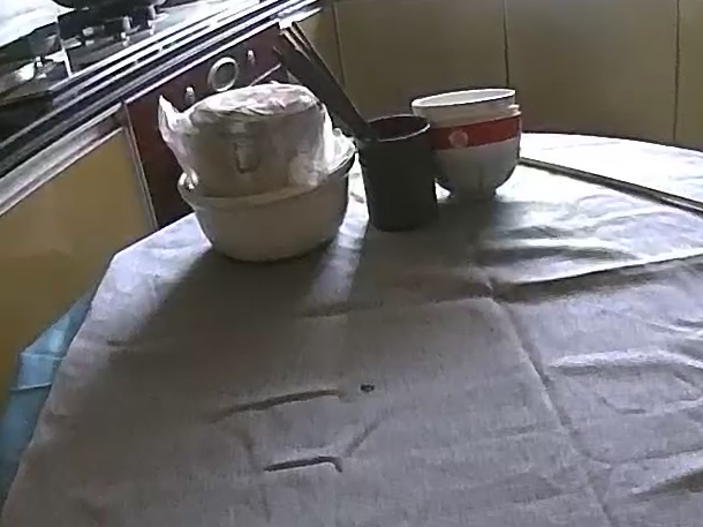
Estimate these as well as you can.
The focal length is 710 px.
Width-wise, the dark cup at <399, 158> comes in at 7 centimeters.
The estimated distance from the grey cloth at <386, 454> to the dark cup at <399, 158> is 35 centimeters.
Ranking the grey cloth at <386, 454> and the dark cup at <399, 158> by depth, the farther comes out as the dark cup.
